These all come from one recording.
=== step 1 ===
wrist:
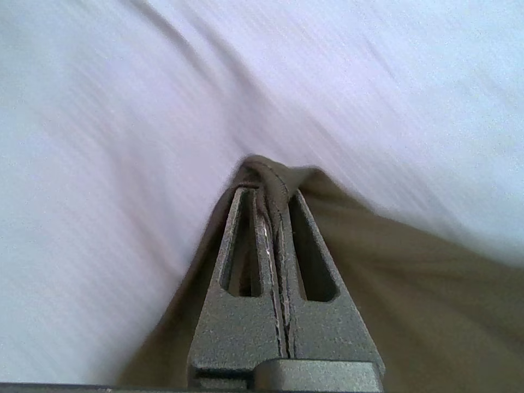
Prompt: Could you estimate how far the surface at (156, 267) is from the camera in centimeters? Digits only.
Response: 22.6

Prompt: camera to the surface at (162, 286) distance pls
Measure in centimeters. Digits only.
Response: 22.5

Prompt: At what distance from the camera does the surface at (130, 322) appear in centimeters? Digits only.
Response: 21.6

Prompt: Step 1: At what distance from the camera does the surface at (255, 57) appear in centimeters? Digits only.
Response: 28.1

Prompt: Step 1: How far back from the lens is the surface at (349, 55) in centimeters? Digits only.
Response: 30.6

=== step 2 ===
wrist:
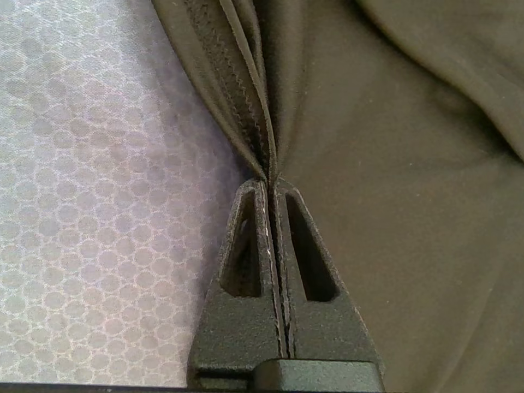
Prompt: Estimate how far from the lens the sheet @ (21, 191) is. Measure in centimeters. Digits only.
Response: 11.9

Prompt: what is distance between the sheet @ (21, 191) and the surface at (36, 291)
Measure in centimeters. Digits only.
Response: 3.6

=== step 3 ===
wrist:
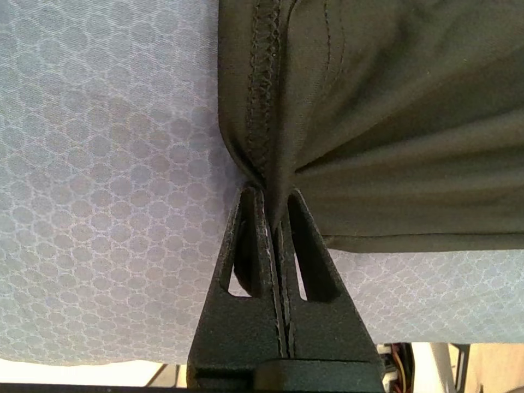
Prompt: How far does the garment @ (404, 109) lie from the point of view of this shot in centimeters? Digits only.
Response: 12.2

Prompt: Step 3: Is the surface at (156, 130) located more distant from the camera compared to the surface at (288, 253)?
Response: Yes.

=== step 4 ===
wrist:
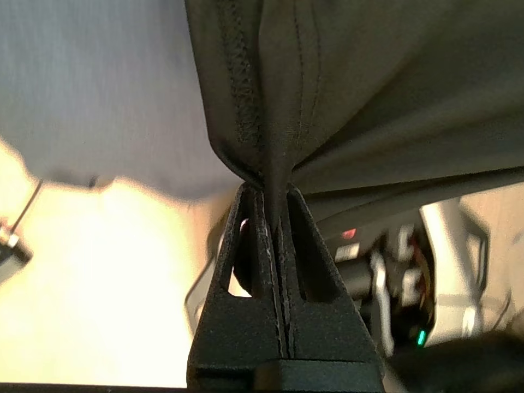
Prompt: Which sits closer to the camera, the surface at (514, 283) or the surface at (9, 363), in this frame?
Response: surface at (9, 363)

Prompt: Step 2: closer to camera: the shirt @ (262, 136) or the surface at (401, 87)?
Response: shirt @ (262, 136)

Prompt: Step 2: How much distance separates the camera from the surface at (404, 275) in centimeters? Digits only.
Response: 16.8

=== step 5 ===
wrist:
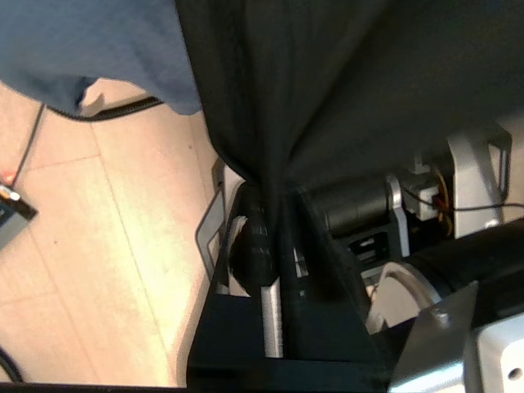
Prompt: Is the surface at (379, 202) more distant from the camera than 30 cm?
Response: Yes.

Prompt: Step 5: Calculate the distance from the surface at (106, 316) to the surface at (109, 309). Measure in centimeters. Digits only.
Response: 2.3

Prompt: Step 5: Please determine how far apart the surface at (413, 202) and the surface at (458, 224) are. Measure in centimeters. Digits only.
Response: 8.7

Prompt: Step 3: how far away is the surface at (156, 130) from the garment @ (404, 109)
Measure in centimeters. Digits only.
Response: 8.3

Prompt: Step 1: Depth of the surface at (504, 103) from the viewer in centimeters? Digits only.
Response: 34.3

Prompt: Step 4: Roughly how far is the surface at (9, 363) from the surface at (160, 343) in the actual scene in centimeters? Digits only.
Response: 36.5

